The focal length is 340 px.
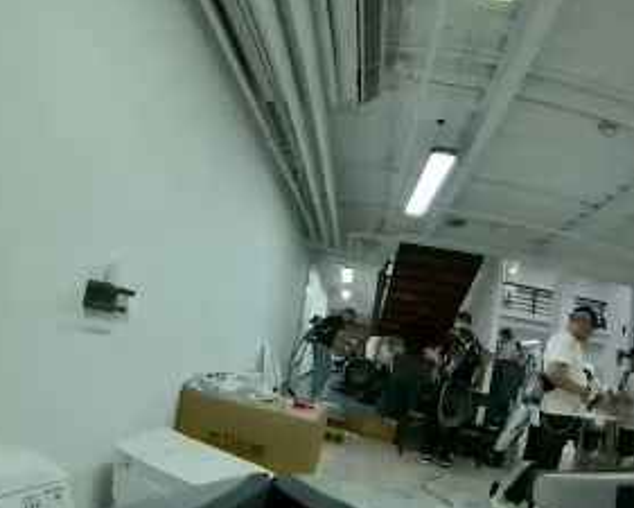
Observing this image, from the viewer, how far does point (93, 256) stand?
3.447 feet

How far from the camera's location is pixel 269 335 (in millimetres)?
3514

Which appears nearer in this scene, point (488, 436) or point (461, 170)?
point (461, 170)

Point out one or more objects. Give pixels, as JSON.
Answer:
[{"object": "hall", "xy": [553, 398]}]

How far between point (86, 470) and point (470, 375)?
3.385 m

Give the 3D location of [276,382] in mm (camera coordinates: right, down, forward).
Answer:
(-403, 1324, 3310)

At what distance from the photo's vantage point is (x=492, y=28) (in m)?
1.784

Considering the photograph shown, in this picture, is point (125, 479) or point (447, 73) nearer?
point (125, 479)

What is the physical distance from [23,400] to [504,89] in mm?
2811

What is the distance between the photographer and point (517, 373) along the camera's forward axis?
12.896 feet

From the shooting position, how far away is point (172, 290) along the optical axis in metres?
1.609

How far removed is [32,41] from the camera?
0.696 meters

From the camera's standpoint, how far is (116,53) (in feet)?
3.400

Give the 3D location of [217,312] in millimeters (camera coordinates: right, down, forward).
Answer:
(-661, 385, 2173)

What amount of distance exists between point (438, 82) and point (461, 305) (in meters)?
3.763

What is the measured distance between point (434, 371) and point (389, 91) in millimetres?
2909

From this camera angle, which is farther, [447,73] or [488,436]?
[488,436]

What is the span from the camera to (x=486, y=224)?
160.47 inches
